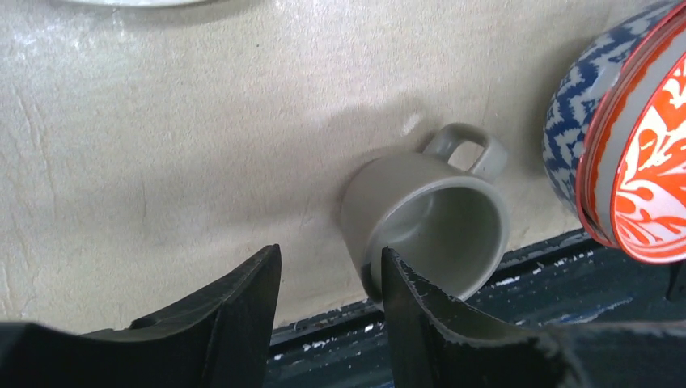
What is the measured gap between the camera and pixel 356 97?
15.9 cm

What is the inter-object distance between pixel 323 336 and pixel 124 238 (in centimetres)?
12.5

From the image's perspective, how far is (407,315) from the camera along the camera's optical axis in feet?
0.278

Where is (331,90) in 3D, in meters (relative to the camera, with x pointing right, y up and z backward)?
(-0.007, 0.047, -0.154)

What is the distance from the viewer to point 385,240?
184 millimetres

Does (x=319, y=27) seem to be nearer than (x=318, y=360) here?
Yes

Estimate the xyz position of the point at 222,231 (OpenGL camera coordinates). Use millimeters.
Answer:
(-60, -17, -167)

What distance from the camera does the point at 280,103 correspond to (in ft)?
0.492

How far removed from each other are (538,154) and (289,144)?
14.6cm

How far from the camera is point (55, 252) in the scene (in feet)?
0.488

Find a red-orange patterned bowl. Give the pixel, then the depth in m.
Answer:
(639, 170), 0.187 m

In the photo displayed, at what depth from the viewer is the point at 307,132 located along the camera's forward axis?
6.26 inches

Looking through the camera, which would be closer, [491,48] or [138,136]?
[138,136]

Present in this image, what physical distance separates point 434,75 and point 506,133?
0.059 m

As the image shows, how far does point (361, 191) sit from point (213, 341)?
0.096 m

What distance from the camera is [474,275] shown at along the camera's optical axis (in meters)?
0.160

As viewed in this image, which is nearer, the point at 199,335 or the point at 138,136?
the point at 199,335

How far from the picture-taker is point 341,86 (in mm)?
155
